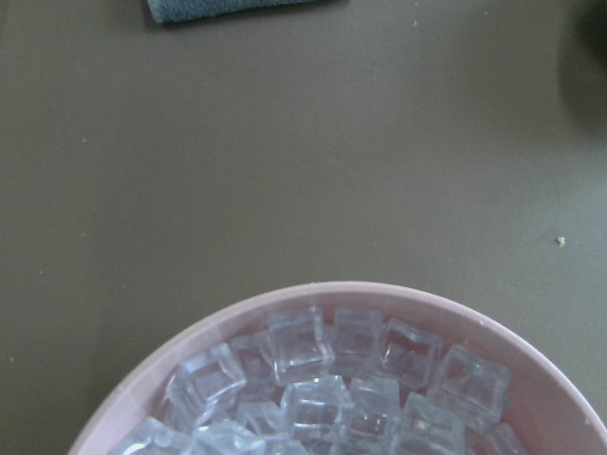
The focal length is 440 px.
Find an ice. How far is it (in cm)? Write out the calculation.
Pixel: (470, 383)
Endpoints: (458, 415), (485, 359)
Size in pixels = √((485 - 458)² + (415 - 359)²) = 62 px
Physical size ≈ 2.6 cm
Distance = focal length × physical size / size in pixels = 440 × 2.6 / 62 = 18.5 cm
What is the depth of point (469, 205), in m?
0.259
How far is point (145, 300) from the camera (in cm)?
24.0
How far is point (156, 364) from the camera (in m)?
0.140
